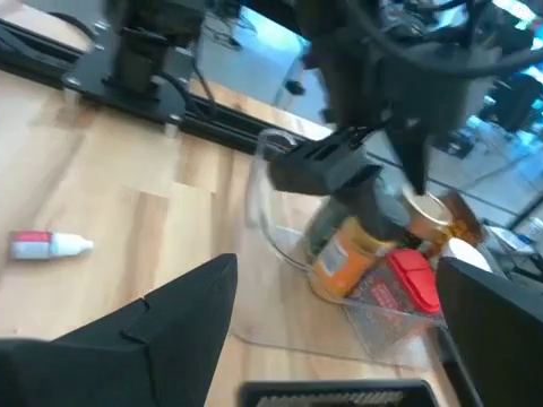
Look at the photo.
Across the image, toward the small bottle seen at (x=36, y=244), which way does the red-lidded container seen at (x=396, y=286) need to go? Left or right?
left
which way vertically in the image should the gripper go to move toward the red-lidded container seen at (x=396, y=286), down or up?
down
